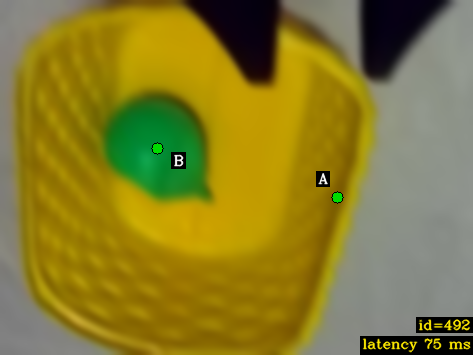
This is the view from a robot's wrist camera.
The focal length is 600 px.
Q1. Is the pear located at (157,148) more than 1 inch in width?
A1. Yes

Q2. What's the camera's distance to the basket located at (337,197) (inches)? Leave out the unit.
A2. 12.5

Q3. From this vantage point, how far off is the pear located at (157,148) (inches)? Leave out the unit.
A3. 13.1

